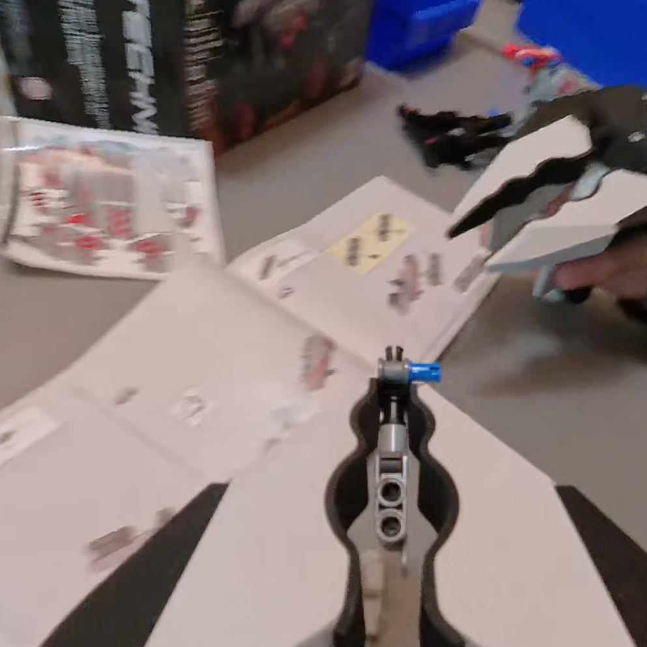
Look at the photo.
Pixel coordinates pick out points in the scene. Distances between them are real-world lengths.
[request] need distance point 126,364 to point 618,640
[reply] 235 mm
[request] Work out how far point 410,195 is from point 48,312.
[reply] 276 mm
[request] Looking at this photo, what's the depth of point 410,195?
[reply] 442 mm
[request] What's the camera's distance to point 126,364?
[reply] 254 mm
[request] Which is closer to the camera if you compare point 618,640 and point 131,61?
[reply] point 618,640
